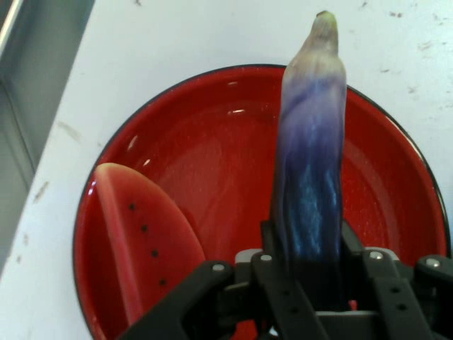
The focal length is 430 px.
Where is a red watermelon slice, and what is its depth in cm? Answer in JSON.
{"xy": [142, 241], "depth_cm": 25.9}
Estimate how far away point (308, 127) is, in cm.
15.5
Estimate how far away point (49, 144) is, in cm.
36.3
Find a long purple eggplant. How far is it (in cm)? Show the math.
Location: (312, 163)
Endpoints: (276, 160), (341, 160)
Size in pixels = 341 - 276 = 65 px
Real size ≈ 2.4 cm
Distance = focal length × real size / size in pixels = 430 × 2.4 / 65 = 15.9 cm
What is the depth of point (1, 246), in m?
0.649
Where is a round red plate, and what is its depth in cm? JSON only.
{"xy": [227, 141], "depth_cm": 33.5}
